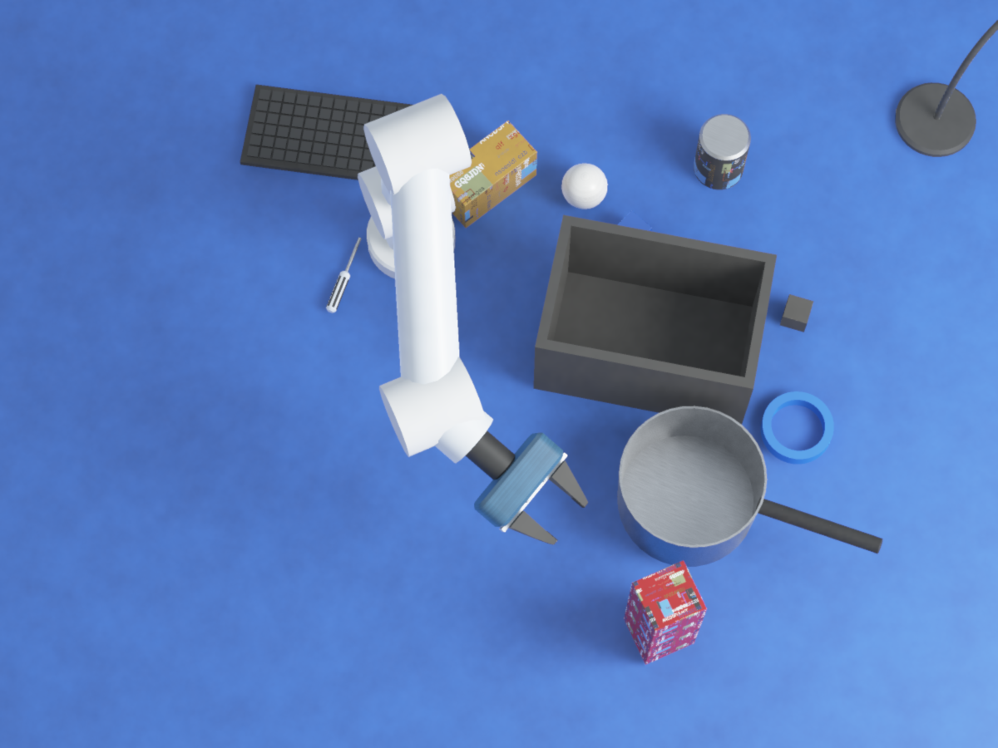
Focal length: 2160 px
Operator: 0.05 m of clearance, enough for the roll of tape at pixel x=812, y=405?
Robot: no
